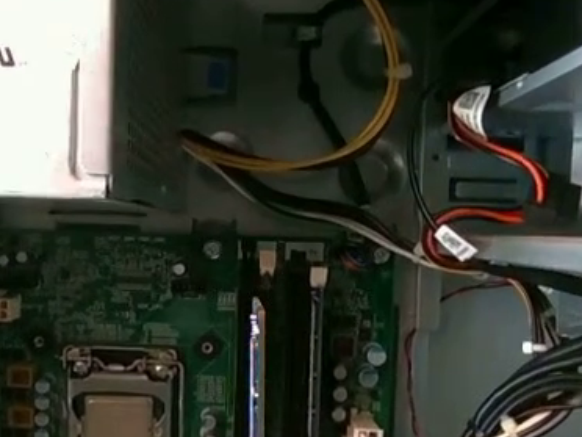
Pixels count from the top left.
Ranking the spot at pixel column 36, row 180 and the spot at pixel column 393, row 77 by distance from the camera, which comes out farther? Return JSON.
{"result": "spot at pixel column 393, row 77"}
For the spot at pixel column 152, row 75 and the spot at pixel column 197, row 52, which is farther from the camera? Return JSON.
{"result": "spot at pixel column 197, row 52"}
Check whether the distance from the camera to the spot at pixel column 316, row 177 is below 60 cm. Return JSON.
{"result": true}
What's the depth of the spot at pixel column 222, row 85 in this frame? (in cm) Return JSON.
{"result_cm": 28.1}
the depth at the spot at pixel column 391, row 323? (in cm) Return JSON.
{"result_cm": 27.7}
